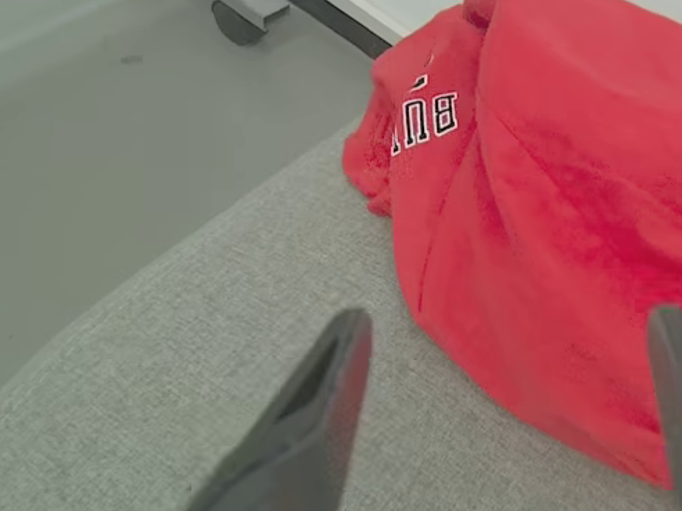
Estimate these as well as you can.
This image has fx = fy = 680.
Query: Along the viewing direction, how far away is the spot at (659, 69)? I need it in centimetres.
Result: Somewhere near 27.6 centimetres.
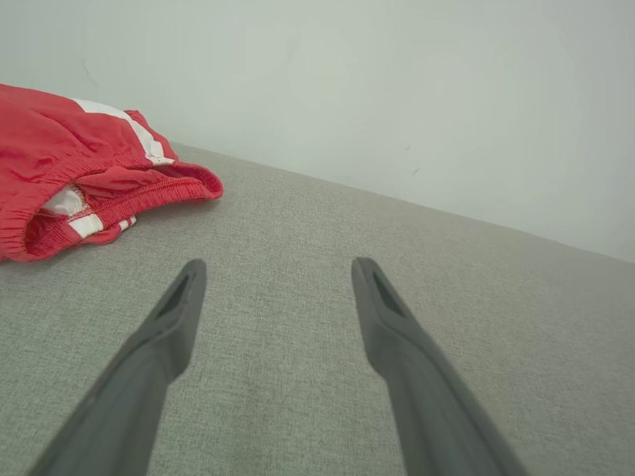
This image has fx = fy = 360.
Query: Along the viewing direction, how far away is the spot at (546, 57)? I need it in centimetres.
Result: Somewhere near 60.5 centimetres.
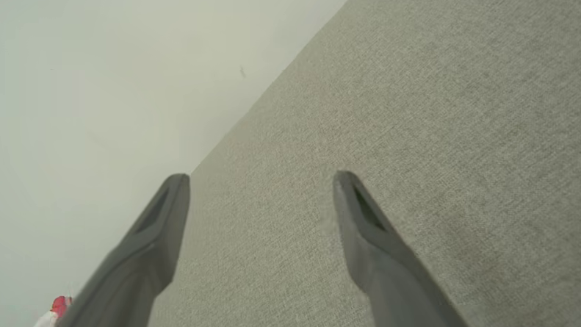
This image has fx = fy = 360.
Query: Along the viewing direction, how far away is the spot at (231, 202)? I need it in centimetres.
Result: Somewhere near 33.6 centimetres.
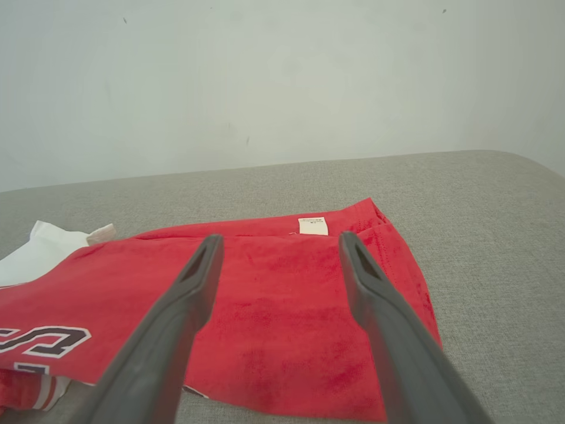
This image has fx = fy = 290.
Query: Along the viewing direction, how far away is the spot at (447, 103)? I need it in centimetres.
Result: Somewhere near 59.0 centimetres.
